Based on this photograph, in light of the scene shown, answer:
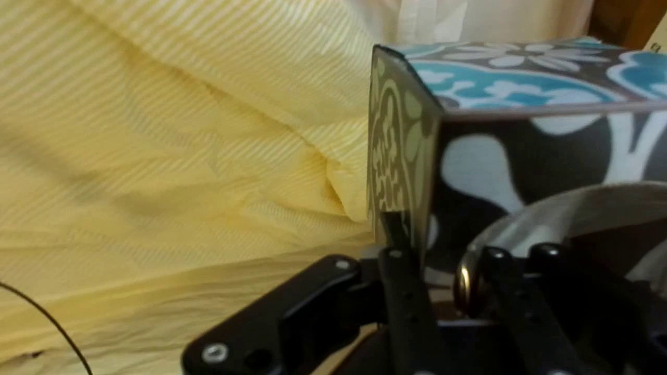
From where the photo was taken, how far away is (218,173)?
0.479 meters

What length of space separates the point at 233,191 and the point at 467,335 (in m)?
0.471

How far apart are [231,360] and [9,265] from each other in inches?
22.52

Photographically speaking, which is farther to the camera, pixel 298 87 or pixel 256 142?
pixel 256 142

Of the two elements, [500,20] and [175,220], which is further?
[175,220]

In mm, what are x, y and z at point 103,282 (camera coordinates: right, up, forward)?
(-354, -142, 583)

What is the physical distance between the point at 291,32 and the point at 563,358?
0.973 ft

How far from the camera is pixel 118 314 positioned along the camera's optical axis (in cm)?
74.4

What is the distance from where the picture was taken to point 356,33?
35.7 centimetres

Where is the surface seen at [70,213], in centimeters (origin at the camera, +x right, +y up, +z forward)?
(-31.5, -2.9, 45.4)

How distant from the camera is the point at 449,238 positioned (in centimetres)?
12.2

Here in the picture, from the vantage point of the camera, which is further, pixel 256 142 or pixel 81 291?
pixel 81 291

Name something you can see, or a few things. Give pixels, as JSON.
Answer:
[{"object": "box", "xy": [521, 94]}]

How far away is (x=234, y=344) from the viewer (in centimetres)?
8.6

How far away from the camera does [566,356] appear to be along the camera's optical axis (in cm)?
7.3

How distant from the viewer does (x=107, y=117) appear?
34.9cm

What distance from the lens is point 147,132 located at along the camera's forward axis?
37.9cm

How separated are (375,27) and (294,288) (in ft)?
1.091
